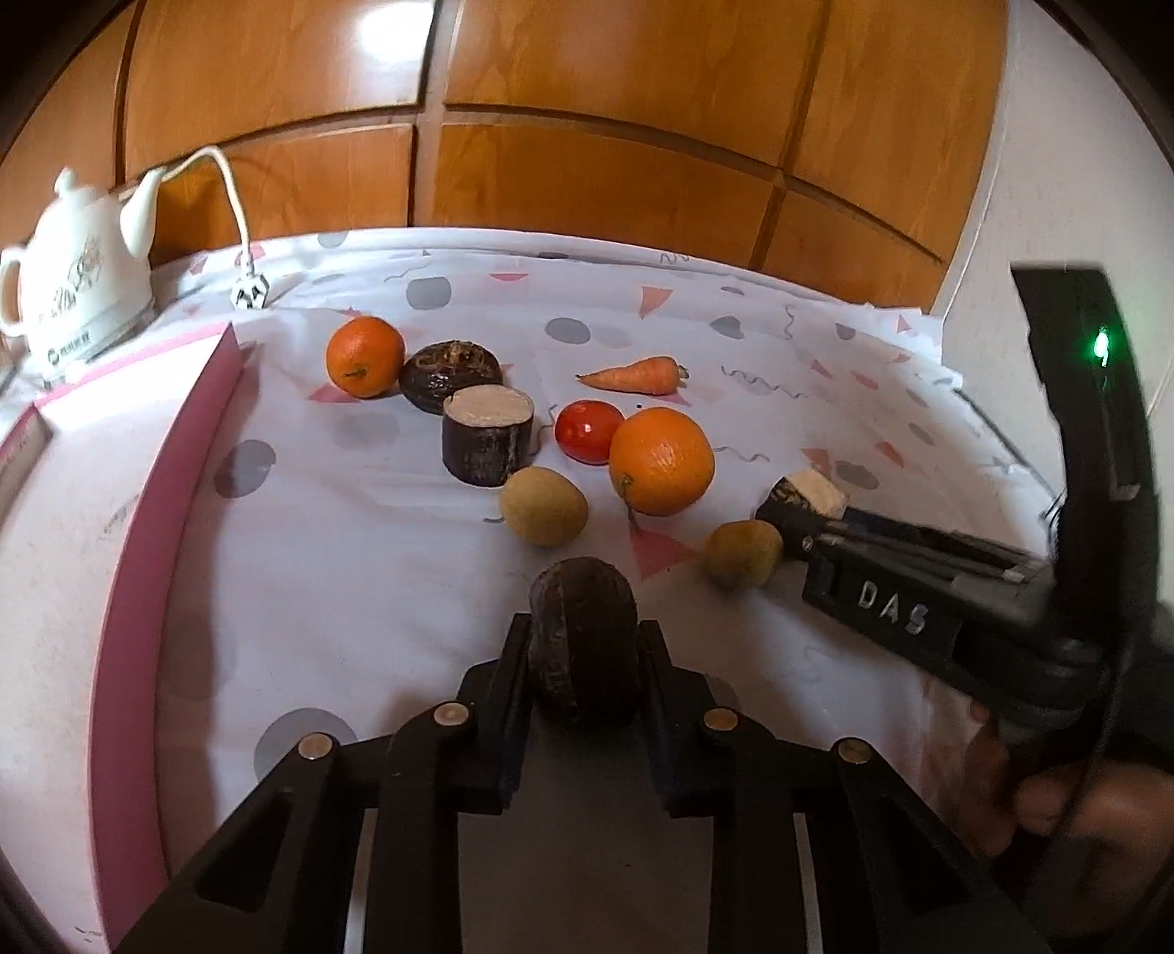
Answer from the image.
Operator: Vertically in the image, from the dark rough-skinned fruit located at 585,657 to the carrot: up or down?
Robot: up
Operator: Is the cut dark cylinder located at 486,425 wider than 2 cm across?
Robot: yep
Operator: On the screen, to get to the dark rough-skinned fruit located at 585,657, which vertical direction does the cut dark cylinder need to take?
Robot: down
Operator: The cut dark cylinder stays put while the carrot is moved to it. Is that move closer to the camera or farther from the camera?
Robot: closer
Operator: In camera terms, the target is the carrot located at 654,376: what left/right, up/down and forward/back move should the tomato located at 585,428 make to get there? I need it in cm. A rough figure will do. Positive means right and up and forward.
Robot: (4, 4, 6)
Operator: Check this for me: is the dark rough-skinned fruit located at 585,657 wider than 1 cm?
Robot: yep
